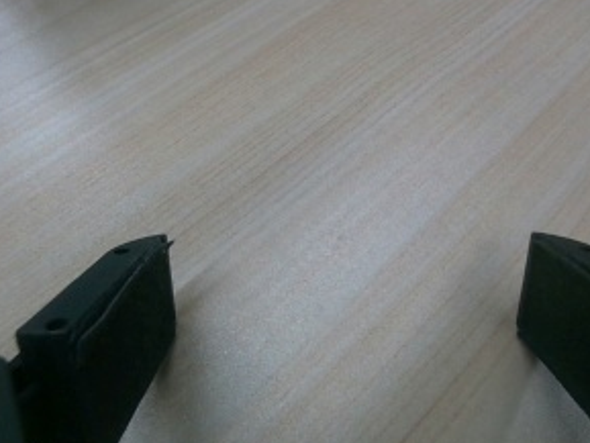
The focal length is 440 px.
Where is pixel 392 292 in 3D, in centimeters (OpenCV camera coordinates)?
(2.3, 1.7, 10.4)

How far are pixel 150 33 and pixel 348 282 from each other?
4.37 inches

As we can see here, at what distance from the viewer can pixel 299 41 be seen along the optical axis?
0.149m

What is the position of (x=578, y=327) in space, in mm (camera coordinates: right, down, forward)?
(48, 18, 72)

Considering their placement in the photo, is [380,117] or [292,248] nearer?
[292,248]

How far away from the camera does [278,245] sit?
0.364 ft

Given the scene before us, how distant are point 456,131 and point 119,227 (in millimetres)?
98

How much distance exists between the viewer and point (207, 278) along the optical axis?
4.21 inches

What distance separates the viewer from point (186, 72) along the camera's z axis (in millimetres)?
143

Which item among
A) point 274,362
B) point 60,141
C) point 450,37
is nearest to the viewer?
point 274,362

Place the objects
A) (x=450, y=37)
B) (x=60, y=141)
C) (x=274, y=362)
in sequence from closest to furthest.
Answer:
1. (x=274, y=362)
2. (x=60, y=141)
3. (x=450, y=37)

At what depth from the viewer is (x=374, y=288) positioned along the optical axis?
4.12 inches

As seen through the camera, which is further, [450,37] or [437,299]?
[450,37]

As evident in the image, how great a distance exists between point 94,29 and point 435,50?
0.383 feet

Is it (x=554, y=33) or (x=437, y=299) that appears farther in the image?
(x=554, y=33)

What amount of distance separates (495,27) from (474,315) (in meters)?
0.107

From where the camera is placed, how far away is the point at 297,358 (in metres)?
0.097

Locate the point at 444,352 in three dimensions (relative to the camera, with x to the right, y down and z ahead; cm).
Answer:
(3.3, 2.9, 9.7)

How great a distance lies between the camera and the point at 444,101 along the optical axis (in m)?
0.135

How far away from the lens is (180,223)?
115 mm

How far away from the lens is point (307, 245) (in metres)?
0.111

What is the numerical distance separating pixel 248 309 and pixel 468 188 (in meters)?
0.067
